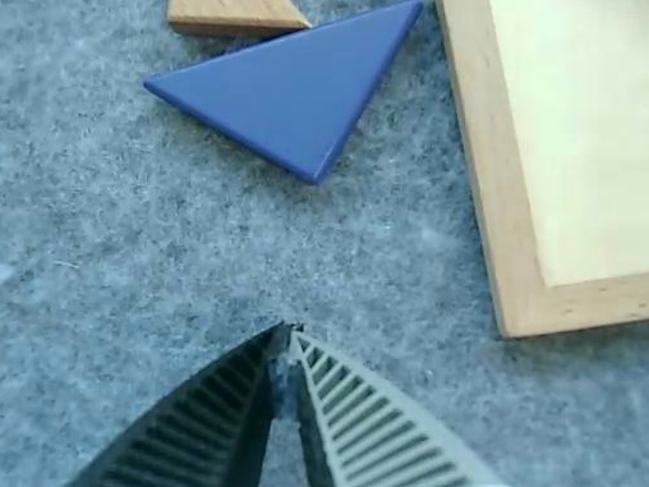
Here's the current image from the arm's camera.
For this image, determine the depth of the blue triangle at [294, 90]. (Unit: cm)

About 12.8cm from the camera.

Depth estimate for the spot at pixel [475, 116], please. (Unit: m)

The spot at pixel [475, 116] sits about 0.126m away.

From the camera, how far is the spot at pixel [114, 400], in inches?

That's 5.3in.

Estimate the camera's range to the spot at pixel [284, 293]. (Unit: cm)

About 13.4cm from the camera.

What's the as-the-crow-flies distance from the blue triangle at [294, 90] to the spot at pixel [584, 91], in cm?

My estimate is 6.3cm.

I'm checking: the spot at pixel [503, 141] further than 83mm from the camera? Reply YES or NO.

YES

